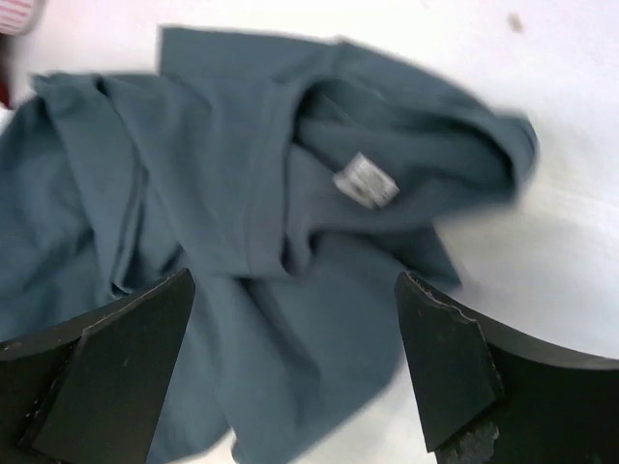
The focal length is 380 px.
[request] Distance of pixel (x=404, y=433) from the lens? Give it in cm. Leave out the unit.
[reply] 23.5
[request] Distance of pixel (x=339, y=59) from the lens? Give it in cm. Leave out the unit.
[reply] 25.3
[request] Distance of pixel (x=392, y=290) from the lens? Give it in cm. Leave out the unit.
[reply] 22.3
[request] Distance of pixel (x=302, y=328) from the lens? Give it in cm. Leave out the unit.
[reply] 24.6
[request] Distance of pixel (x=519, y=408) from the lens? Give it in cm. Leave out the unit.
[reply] 6.3
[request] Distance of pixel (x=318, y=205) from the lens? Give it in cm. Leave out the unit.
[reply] 20.9
